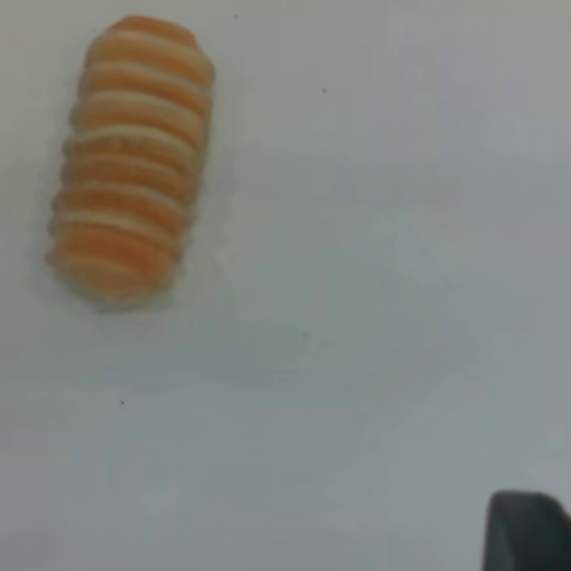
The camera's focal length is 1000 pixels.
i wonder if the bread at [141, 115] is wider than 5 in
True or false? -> false
